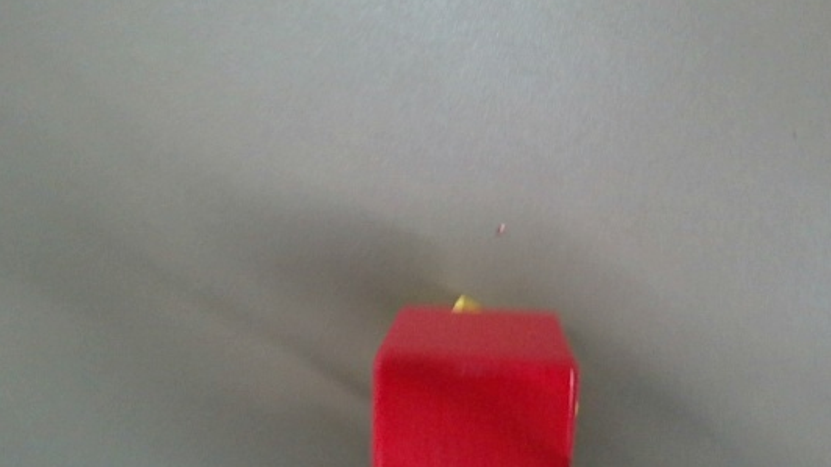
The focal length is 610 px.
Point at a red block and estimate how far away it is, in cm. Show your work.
Pixel: (474, 406)
Endpoints: (374, 421), (573, 429)
Apparent size = √((573 - 374)² + (429 - 421)²) = 199 px
Real size ≈ 5.1 cm
Distance = focal length × real size / apparent size = 610 × 5.1 / 199 = 15.6 cm
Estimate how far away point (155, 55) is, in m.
0.227
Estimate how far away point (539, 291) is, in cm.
24.2
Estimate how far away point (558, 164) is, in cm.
23.1
